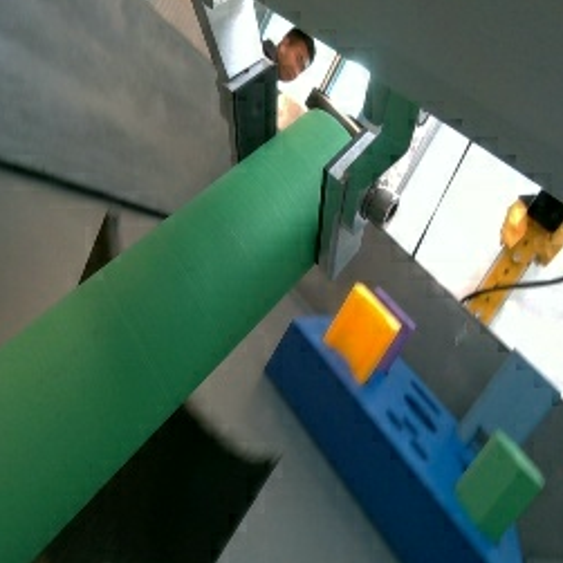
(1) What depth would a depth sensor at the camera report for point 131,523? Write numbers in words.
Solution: fifteen centimetres
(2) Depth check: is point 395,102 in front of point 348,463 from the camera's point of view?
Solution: yes
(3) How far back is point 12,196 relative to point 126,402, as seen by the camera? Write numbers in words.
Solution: seventeen centimetres
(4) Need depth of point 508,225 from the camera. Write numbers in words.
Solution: fifty-three centimetres
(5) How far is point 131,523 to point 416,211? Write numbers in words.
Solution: fifty-seven centimetres
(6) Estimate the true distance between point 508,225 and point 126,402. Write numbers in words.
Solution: fifty-eight centimetres
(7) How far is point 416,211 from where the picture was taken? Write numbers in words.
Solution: sixty-one centimetres
